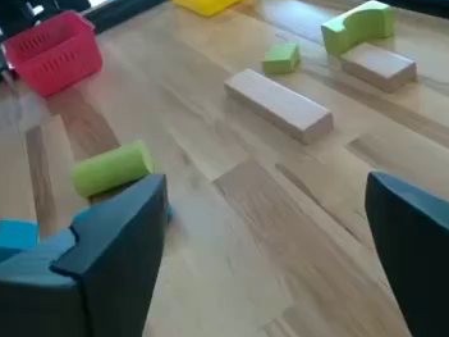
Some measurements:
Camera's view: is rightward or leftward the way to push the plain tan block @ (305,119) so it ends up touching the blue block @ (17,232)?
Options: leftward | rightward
leftward
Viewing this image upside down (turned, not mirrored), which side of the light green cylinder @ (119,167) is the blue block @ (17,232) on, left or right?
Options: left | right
right
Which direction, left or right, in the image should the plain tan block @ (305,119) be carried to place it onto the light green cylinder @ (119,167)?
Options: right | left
left
